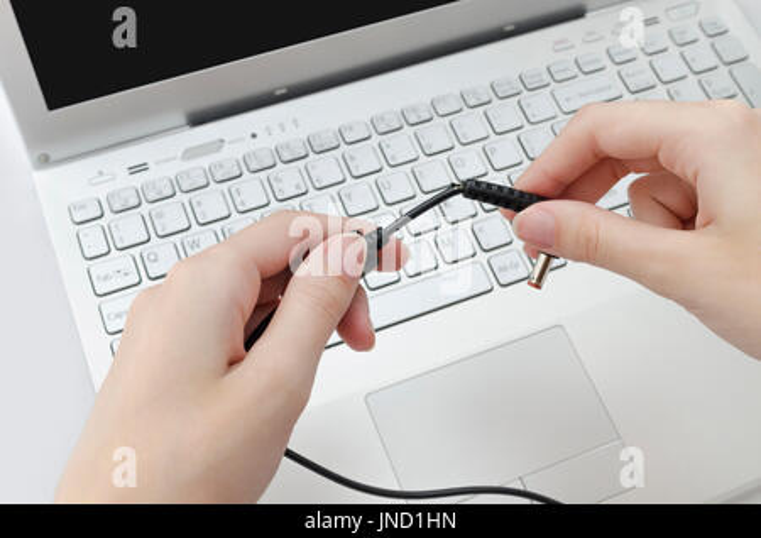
Going straight from the spacebar key at x=430, y=295 to the laptop hinge at x=388, y=66 covers 5.2 inches.
At full length, the laptop hinge measures close to 8.5 inches.
The spacebar key at x=430, y=295 is at a depth of 21.3 inches.
The laptop hinge sits 23.6 inches from the camera.
